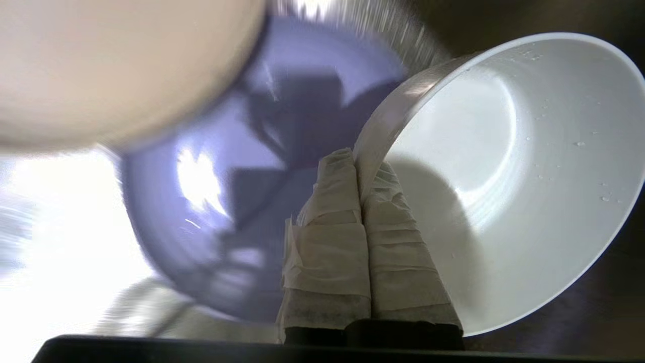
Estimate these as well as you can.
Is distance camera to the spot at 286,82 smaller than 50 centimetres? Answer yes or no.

yes

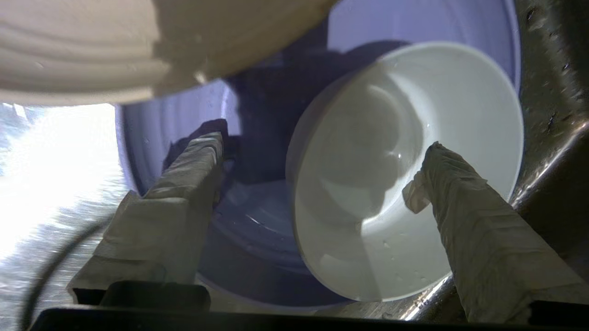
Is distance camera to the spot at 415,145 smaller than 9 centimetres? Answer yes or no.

no

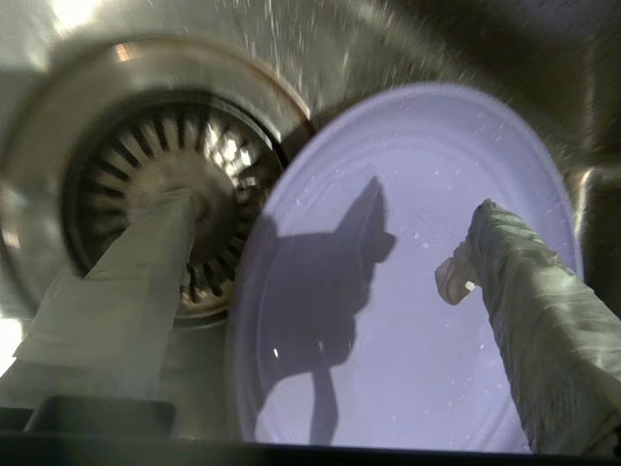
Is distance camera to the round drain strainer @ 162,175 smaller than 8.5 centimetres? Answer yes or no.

no

